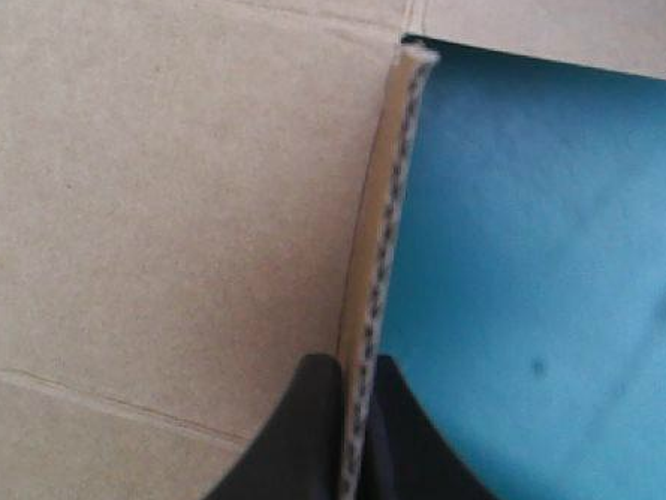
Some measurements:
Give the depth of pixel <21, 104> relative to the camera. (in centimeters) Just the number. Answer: 20.9
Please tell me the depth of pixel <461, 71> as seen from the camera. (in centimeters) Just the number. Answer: 19.8
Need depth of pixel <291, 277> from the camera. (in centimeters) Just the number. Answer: 20.7
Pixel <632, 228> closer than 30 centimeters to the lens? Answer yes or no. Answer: yes
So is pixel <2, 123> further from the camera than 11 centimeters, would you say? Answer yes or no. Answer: yes
